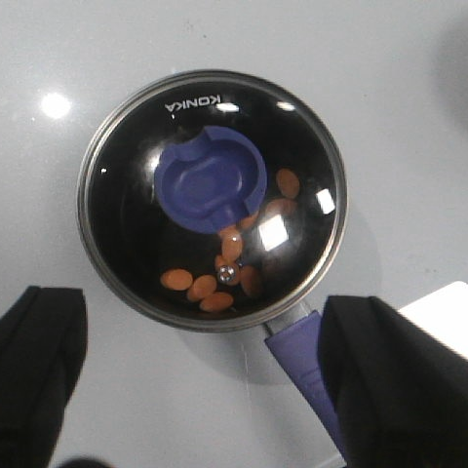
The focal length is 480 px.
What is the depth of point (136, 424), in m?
0.37
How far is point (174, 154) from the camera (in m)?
0.26
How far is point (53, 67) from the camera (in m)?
0.42
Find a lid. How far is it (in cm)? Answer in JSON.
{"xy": [212, 200], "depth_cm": 25.8}
